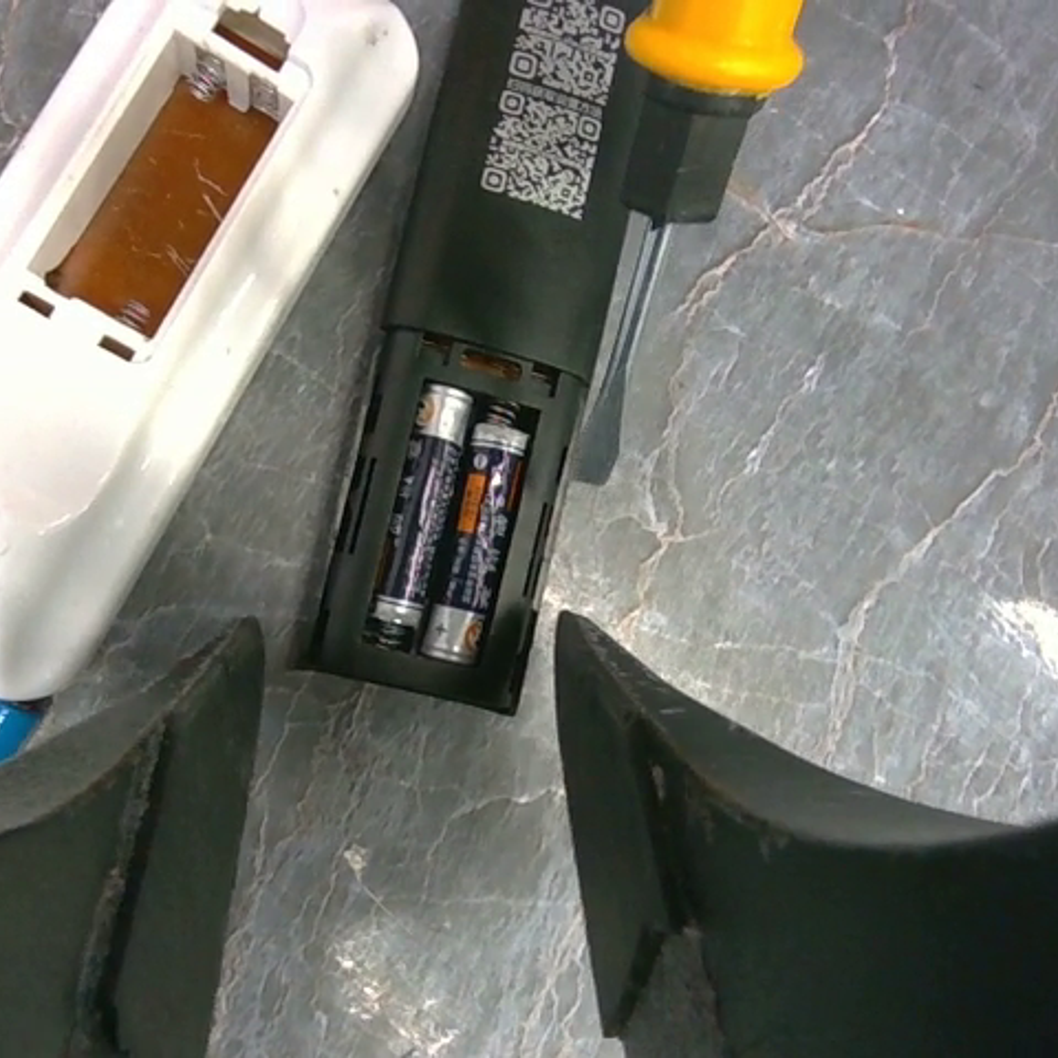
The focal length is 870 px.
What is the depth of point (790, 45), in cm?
9.2
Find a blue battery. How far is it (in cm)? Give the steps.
Pixel: (461, 611)
Opposite edges: (449, 660), (510, 407)
Apparent span = sqrt((510 - 449)^2 + (660 - 407)^2) = 260 px
True span ≈ 4.5 cm
Depth = focal length * true span / apparent span = 870 * 4.5 / 260 = 15.1 cm
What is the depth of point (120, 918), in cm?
7.9
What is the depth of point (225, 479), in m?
0.15
